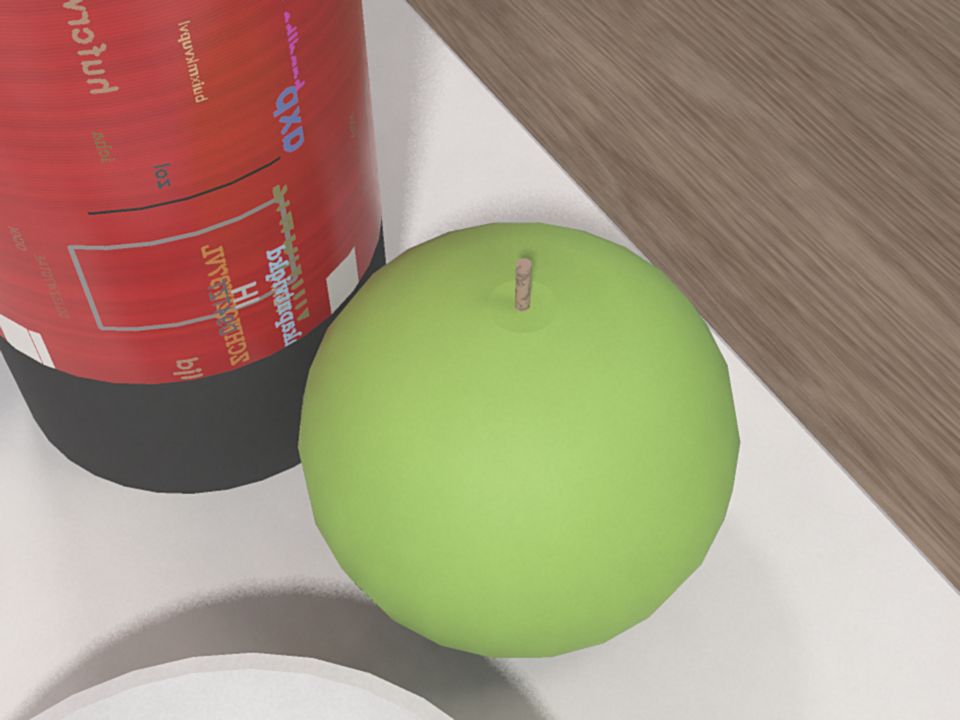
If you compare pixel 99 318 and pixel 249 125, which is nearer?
pixel 249 125

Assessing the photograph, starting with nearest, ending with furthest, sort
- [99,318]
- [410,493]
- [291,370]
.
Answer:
1. [410,493]
2. [99,318]
3. [291,370]

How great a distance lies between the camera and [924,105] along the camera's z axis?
1.766 meters

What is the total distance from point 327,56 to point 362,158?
32mm

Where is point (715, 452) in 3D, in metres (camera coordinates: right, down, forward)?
(0.040, 0.016, 0.212)

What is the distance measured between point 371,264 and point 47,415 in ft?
0.250

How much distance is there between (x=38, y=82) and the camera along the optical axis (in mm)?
184

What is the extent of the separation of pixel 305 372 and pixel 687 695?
10.0 centimetres

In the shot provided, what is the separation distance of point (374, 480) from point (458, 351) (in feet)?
0.083

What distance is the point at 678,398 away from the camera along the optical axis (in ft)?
0.676

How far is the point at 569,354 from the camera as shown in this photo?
0.662 ft

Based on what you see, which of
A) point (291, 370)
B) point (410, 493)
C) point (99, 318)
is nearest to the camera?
point (410, 493)

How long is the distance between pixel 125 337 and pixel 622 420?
94 millimetres

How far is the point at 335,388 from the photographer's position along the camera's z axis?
0.698 feet

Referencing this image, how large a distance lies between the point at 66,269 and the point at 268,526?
0.077 metres

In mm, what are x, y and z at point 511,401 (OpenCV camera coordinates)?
(5, 7, 198)

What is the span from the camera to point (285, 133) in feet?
0.691

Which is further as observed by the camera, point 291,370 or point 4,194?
point 291,370

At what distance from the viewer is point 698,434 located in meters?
0.208

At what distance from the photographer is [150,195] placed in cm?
20.4

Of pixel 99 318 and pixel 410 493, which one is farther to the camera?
pixel 99 318

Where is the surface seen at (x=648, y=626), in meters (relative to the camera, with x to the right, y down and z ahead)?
(0.034, 0.054, 0.253)

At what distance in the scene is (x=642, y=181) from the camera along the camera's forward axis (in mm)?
1674
